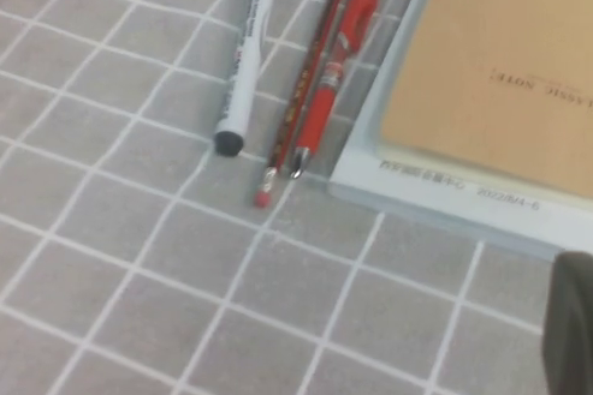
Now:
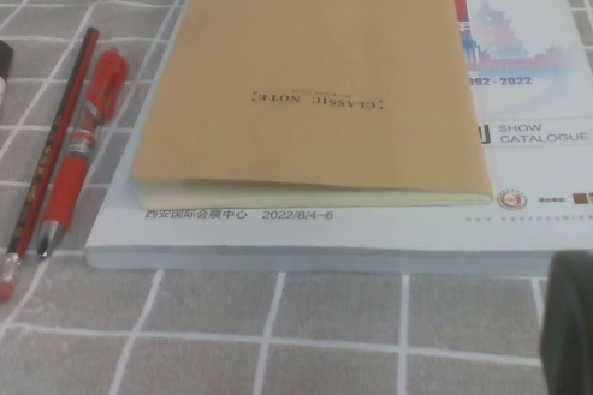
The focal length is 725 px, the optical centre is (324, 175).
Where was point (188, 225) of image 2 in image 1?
[413, 184]
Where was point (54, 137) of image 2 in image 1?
[311, 62]
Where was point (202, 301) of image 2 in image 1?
[413, 251]
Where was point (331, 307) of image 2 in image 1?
[518, 287]
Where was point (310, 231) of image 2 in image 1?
[516, 217]
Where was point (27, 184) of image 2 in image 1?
[284, 101]
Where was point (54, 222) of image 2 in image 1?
[306, 149]
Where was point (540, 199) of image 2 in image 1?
out of view
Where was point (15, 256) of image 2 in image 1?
[273, 170]
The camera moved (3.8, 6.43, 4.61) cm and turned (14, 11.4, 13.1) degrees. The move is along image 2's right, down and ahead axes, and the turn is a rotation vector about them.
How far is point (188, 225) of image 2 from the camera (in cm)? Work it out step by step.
Same point in image 1: (413, 184)
Lens distortion: small
Without the rotation = (413, 184) rotated by (-14, -11.4, -13.1) degrees = (290, 359)
Disparity in y = 359 - 225 = 134 px
Pixels from centre = 359 - 175 = 184 px
Depth = (focal length * move down - pixels from centre * move ahead) / disparity = (725 * 6.43 - 184 * 4.61) / 134 = (4661.75 - 848.24) / 134 = 3813.51 / 134 = 28.5 cm
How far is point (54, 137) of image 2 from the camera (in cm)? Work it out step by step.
Same point in image 1: (311, 62)
Lens distortion: small
Without the rotation = (311, 62) rotated by (-14, -11.4, -13.1) degrees = (160, 262)
Disparity in y = 262 - 137 = 125 px
Pixels from centre = 262 - 175 = 87 px
Depth = (focal length * move down - pixels from centre * move ahead) / disparity = (725 * 6.43 - 87 * 4.61) / 125 = (4661.75 - 401.07) / 125 = 4260.68 / 125 = 34.1 cm
